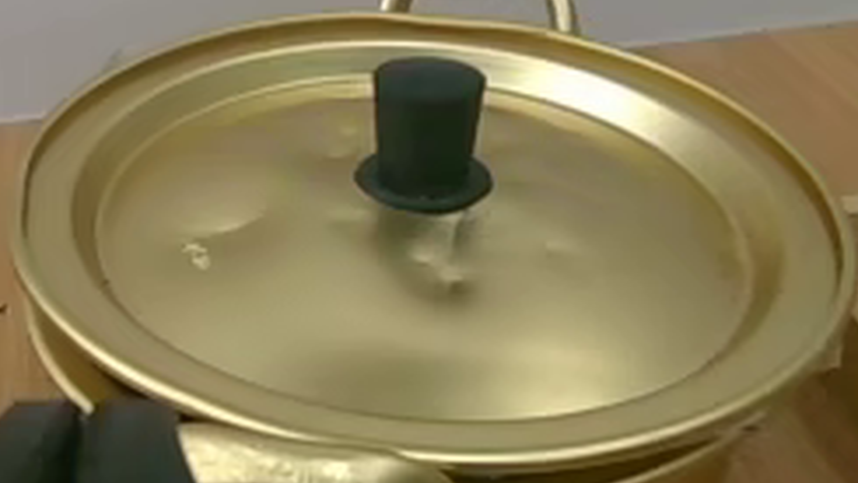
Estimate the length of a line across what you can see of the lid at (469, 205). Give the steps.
Actual span ≈ 17.3 cm
Endpoints: (47, 129), (854, 276)
Span in pixels = sqrt((854 - 47)^2 + (276 - 129)^2) = 820 px
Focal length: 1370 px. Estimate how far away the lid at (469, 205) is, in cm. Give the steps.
Depth = focal length * actual span / span in pixels = 1370 * 17.3 / 820 = 28.9 cm
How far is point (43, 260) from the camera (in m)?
0.270
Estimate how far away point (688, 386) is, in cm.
23.3
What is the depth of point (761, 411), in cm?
23.1
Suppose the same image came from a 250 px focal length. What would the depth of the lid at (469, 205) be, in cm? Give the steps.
Depth = focal length * actual span / span in pixels = 250 * 17.3 / 820 = 5.3 cm
